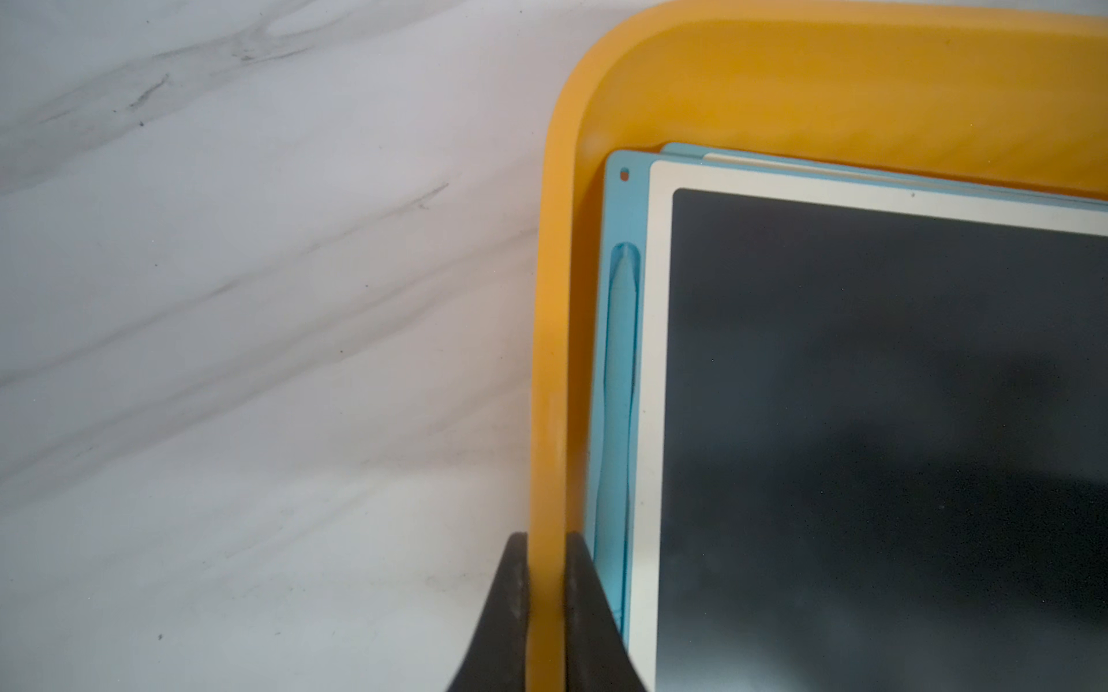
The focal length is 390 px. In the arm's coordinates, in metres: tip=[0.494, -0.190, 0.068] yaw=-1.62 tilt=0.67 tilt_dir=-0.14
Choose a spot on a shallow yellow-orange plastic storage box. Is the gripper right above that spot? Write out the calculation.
Shallow yellow-orange plastic storage box: at (952, 92)
Going straight down, the gripper lands at: (549, 557)
Error right in the image ≈ 0.134 m
Error up in the image ≈ 0.130 m
Image right, in the arm's axes = (cos(yaw), sin(yaw)) = (cos(-1.62), sin(-1.62)) = (-0.049, -0.999)
Image up, in the arm's axes = (-sin(yaw), cos(yaw)) = (0.999, -0.049)
Move = error right × image right + error up × image up = 0.134 × (-0.049, -0.999) + 0.130 × (0.999, -0.049) = (0.123, -0.140) m
Goal = tip + move = (0.494, -0.190) + (0.123, -0.140) = (0.617, -0.330) m
Distance to move = √(0.123² + (-0.140)²) = 0.186 m
Lined up (within 0.02 m)? 0.186 ≥ 0.02, so no
